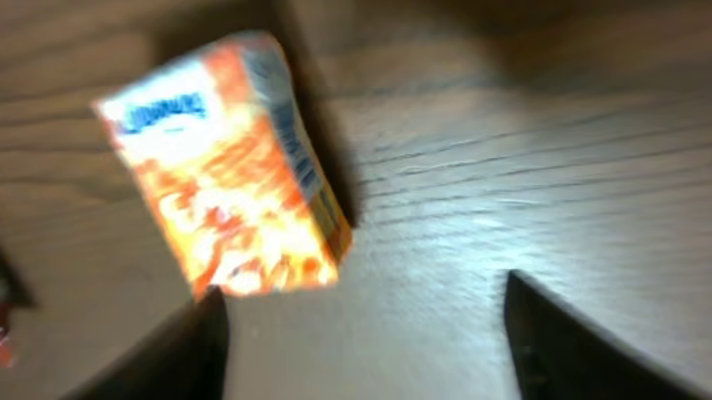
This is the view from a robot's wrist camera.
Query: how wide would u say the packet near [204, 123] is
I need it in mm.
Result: Approximately 49 mm.
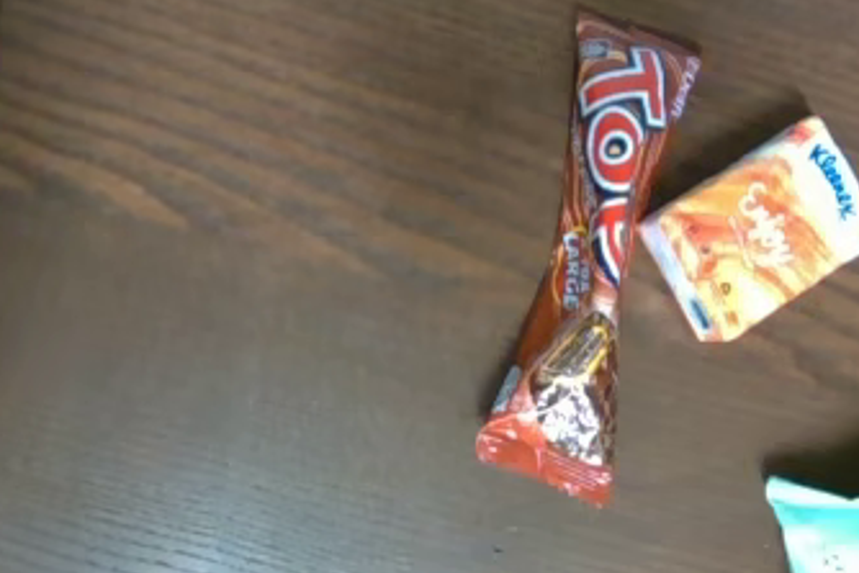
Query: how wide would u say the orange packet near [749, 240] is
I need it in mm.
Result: Approximately 52 mm.
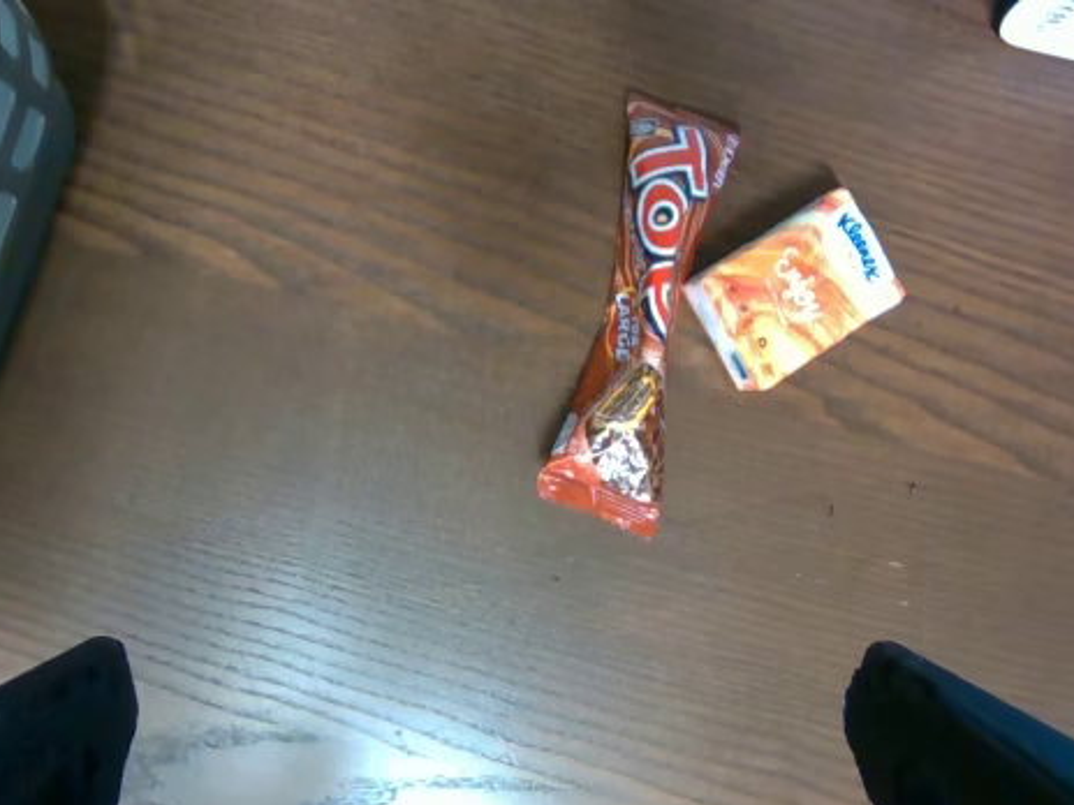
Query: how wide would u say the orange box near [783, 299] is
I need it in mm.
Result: Approximately 51 mm.
